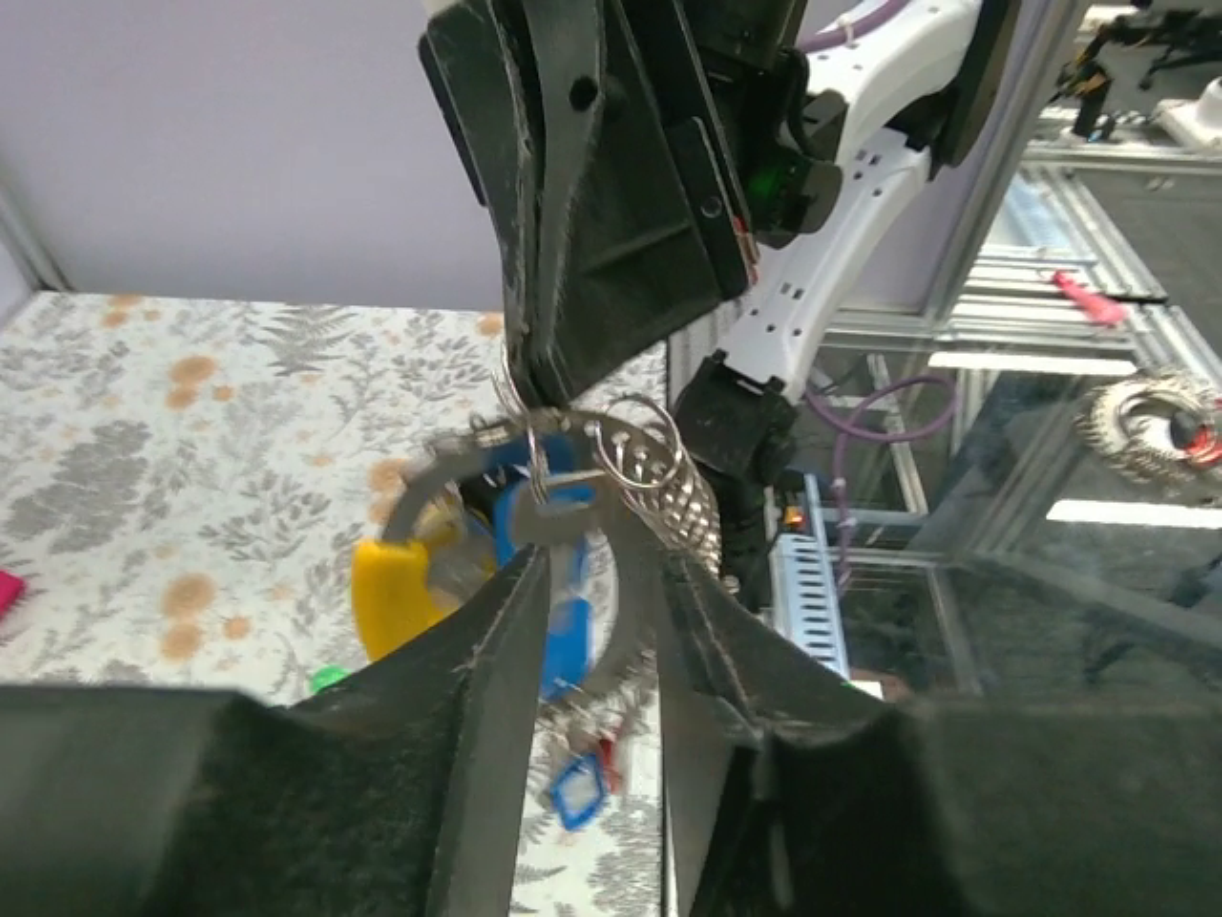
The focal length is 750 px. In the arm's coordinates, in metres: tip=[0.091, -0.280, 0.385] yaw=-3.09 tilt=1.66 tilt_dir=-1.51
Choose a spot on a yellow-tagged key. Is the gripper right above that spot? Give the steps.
Yellow-tagged key: pixel (396, 610)
Spot straight below the gripper: below the picture
Gap right in the picture ≈ -0.048 m
Gap up in the picture ≈ 0.007 m
Picture right, in the arm's axes = (cos(yaw), sin(yaw)) = (cos(-3.09), sin(-3.09)) = (-0.999, -0.052)
Picture up, in the arm's axes = (-sin(yaw), cos(yaw)) = (0.052, -0.999)
Move = gap right * picture right + gap up * picture up = -0.048 * (-0.999, -0.052) + 0.007 * (0.052, -0.999) = (0.048, -0.004) m
Target = tip + move = (0.091, -0.280) + (0.048, -0.004) = (0.139, -0.284) m
Length of the move = sqrt(0.048^2 + (-0.004)^2) = 0.048 m
Lined up (within 0.02 m)? 0.048 >= 0.02, so no
